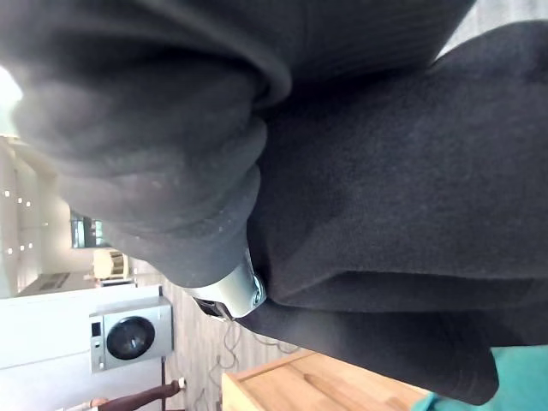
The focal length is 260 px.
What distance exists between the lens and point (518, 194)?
3.55 inches

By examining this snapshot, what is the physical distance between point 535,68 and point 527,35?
1.2cm

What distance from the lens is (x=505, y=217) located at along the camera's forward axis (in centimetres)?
9.3

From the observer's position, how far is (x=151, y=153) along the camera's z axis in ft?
0.14

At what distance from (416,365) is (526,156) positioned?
3.60 inches

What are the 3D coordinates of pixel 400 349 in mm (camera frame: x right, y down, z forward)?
(57, 57, 111)

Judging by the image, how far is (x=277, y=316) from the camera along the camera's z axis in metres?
0.12

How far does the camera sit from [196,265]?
0.247 feet

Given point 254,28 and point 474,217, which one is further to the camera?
point 474,217

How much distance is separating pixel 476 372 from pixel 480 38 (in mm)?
125

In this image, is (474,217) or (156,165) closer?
(156,165)

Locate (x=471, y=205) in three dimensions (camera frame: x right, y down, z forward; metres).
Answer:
(0.074, -0.004, 0.093)

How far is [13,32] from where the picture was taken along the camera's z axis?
0.093 ft

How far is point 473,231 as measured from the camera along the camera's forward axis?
0.314ft

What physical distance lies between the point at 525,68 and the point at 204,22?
0.11 meters

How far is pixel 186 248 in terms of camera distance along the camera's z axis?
68mm

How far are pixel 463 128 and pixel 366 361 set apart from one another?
0.366ft

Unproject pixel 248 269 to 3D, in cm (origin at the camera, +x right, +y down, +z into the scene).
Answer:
(-0.7, 1.9, 9.1)

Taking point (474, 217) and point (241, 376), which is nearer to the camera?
point (474, 217)

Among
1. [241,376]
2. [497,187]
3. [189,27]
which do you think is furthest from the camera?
[241,376]

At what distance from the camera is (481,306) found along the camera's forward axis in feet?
0.33

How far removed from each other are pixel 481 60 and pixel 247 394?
1.970ft

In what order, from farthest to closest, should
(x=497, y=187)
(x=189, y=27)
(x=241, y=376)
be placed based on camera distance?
(x=241, y=376) > (x=497, y=187) > (x=189, y=27)
